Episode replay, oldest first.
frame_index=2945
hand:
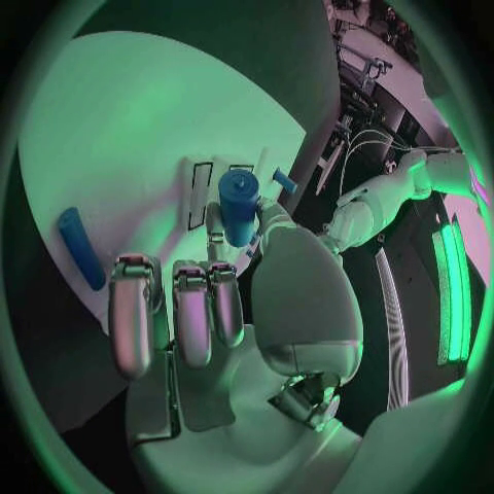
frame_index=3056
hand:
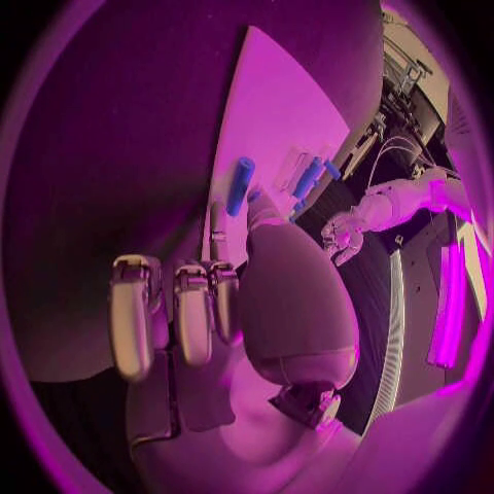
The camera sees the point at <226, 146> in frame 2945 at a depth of 12 cm.
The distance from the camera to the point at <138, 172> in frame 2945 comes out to 7 cm.
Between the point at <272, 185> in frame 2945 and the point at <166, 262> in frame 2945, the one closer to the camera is the point at <166, 262> in frame 2945.
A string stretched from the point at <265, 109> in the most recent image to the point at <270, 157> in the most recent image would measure 5 cm.
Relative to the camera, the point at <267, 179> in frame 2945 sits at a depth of 22 cm.
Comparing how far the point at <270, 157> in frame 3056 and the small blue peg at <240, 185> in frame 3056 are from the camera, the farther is the point at <270, 157> in frame 3056.
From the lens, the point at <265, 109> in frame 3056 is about 9 cm away.
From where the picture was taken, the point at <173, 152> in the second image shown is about 7 cm away.
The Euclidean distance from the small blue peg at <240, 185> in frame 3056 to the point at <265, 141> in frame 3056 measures 5 cm.
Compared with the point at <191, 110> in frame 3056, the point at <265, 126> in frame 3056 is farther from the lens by 4 cm.
